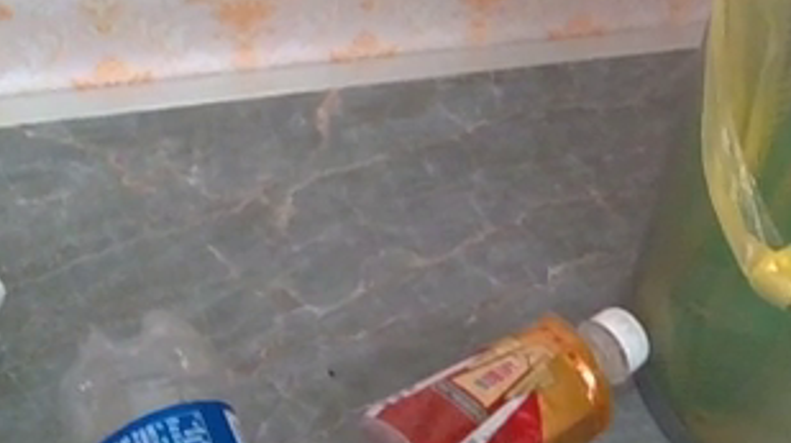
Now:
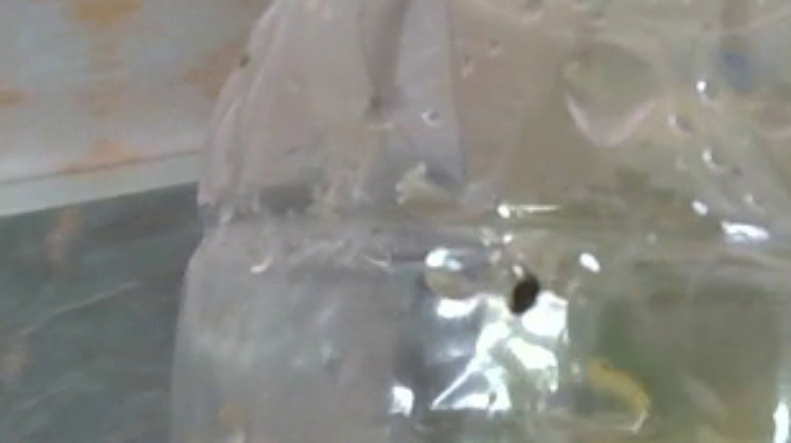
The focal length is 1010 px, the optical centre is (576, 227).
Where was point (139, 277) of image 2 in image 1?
[390, 152]
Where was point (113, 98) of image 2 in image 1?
out of view
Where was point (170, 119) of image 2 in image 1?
[422, 16]
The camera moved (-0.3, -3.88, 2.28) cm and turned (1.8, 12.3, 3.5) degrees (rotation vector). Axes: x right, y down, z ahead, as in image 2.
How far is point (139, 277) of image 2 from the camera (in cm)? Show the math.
Match in image 1: (390, 152)
Lens distortion: small
With the camera's turn undone = (390, 152) rotated by (-1.8, -12.3, -3.5) degrees = (150, 199)
Disparity in y = 199 - 277 = -78 px
Pixels from centre = 199 - 227 = -28 px
Depth = (focal length × move down - pixels from centre × move ahead) / disparity = (1010 × (-3.88) - (-28) × 2.28) / (-78) = (-3918.8 - (-63.84)) / (-78) = -3854.96 / (-78) = 49.4 cm
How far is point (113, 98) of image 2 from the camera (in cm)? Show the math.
Match in image 1: out of view, so can't triangulate
Depth by eye ≈ 52.7 cm
